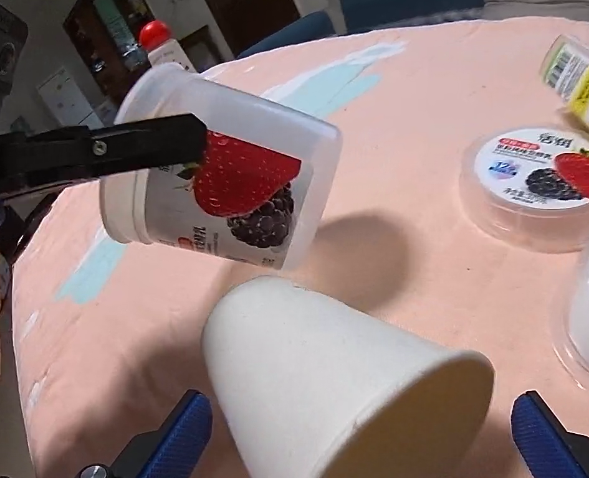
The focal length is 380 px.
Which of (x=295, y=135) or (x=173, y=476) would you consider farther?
(x=295, y=135)

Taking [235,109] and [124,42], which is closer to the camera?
[235,109]

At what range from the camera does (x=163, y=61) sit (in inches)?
24.41

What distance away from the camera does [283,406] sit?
83 millimetres

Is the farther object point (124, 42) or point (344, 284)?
point (124, 42)

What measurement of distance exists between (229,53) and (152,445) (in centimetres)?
345.1

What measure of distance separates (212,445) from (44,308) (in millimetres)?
333

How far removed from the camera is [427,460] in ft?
0.28

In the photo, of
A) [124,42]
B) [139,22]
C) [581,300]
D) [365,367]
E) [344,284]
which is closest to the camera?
[365,367]

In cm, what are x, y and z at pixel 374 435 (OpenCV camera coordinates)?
(1.5, 4.0, 6.9)

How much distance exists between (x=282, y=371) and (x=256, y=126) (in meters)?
0.10

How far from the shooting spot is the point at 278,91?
1.664 feet

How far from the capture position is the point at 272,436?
0.262 ft

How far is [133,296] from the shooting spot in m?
0.28

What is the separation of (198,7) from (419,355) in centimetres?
351.9

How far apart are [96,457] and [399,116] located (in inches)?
12.92

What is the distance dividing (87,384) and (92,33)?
519.7 centimetres

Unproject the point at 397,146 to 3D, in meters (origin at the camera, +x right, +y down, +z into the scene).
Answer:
(0.072, -0.068, 0.263)

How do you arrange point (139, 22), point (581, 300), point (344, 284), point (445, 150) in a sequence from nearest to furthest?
point (581, 300)
point (344, 284)
point (445, 150)
point (139, 22)

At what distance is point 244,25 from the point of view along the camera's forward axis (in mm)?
2990

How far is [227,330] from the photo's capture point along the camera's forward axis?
0.407ft

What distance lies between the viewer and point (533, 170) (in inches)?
6.42

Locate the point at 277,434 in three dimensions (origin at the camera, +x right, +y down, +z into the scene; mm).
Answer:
(-5, 44, 79)
